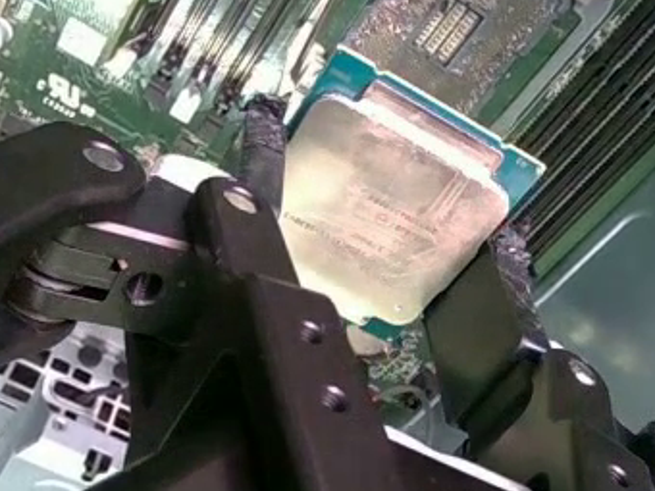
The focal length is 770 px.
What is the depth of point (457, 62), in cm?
24.3
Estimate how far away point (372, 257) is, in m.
0.150
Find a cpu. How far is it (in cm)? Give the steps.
Location: (390, 206)
Endpoints: (288, 143), (471, 257)
Apparent size = √((471 - 288)² + (257 - 143)²) = 216 px
Physical size ≈ 4.2 cm
Distance = focal length × physical size / apparent size = 770 × 4.2 / 216 = 15.0 cm
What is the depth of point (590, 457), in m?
0.094
